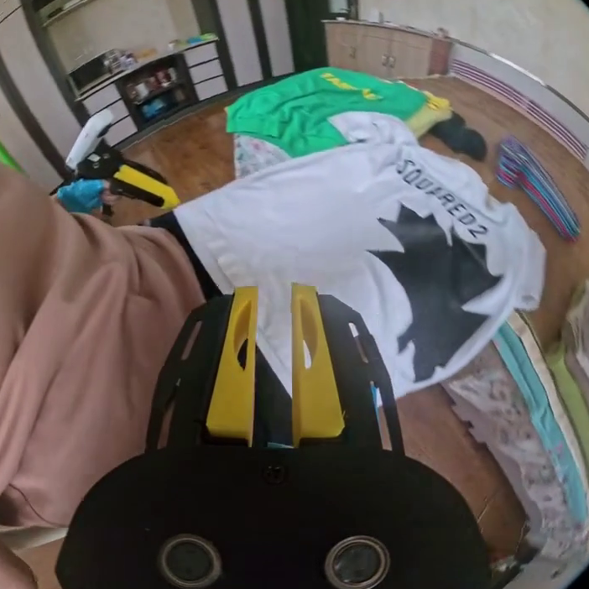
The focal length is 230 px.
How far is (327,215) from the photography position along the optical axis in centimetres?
45.2

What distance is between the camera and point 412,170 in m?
0.56

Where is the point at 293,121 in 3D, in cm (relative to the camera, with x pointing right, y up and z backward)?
(0.6, 58.9, -66.9)

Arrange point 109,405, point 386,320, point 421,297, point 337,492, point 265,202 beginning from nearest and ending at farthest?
1. point 337,492
2. point 109,405
3. point 386,320
4. point 421,297
5. point 265,202

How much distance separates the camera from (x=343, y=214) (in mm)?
464

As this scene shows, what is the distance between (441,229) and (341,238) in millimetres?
265

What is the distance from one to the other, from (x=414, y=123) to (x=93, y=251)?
976 mm

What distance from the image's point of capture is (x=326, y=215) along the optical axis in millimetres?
452

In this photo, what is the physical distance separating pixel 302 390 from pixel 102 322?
187 mm

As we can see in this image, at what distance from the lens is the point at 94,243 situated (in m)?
0.20

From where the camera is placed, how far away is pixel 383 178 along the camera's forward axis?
0.55 metres

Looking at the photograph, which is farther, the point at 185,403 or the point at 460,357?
the point at 460,357

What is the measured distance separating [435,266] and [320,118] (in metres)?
0.55

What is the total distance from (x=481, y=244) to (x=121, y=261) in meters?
0.69

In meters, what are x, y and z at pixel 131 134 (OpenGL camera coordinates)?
(-2.141, 2.144, -2.188)

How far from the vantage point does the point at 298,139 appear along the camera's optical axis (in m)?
0.65

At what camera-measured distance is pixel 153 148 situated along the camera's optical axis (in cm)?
213.1

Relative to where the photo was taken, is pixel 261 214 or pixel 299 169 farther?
pixel 299 169

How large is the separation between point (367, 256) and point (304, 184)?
254mm

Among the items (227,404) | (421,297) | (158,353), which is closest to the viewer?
(227,404)

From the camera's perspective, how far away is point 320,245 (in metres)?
0.38

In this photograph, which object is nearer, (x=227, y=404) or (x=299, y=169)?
(x=227, y=404)

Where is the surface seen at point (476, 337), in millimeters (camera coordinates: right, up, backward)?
(338, -81, -357)
